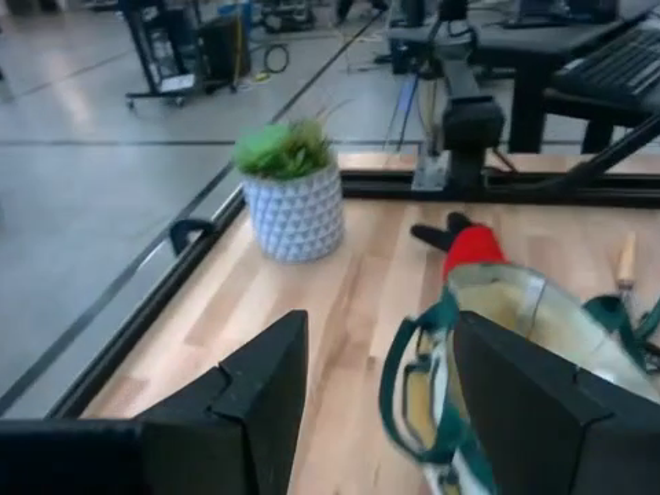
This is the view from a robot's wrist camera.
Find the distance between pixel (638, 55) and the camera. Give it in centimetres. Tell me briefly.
Somewhere near 86.4 centimetres.
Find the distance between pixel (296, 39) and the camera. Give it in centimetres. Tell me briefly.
Somewhere near 548.5 centimetres.
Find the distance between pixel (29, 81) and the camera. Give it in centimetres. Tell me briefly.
Somewhere near 517.2 centimetres.
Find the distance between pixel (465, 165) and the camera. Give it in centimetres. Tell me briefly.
Somewhere near 66.8 centimetres.
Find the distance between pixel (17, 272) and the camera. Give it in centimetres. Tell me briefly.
Somewhere near 221.8 centimetres.
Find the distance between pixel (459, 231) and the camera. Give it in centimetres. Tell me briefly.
Somewhere near 58.8 centimetres.
